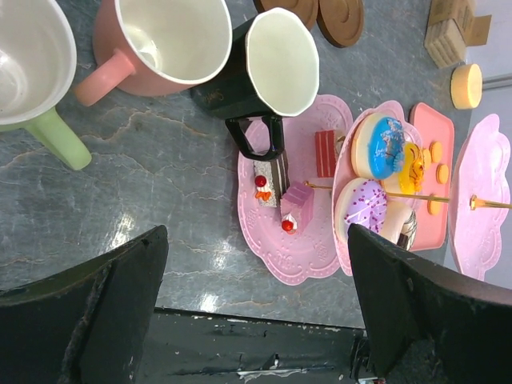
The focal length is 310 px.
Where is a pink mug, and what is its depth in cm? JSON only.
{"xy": [157, 47], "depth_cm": 28.5}
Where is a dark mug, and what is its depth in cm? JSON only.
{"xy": [267, 82], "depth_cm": 30.5}
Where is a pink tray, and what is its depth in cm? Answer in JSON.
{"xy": [298, 258], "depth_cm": 42.9}
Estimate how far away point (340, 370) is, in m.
0.519
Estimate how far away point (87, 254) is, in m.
0.268
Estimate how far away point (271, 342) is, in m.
0.415
